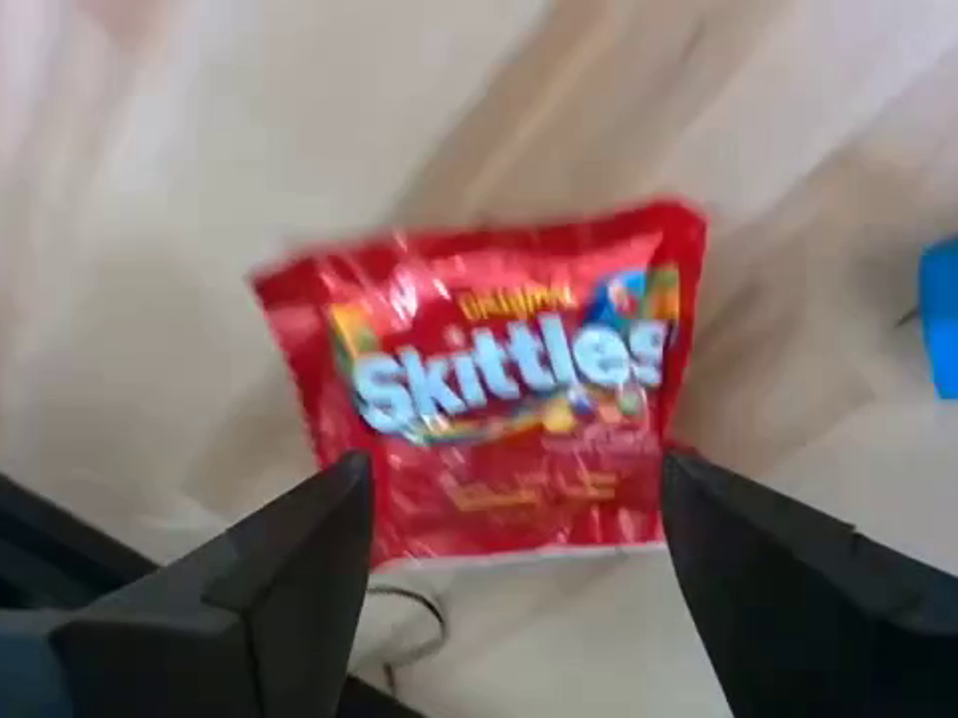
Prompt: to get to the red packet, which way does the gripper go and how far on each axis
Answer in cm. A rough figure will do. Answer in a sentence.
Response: You'd move 1cm left, 2cm up and 1cm forward.

